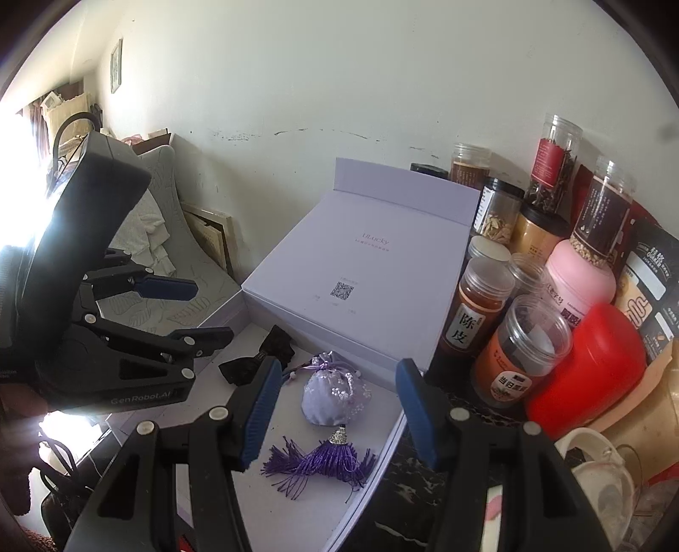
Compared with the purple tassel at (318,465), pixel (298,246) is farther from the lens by 14.0cm.
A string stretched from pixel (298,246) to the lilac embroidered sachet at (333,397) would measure 19.2cm.
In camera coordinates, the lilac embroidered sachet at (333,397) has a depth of 22.2cm.
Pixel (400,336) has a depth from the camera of 24.4cm.
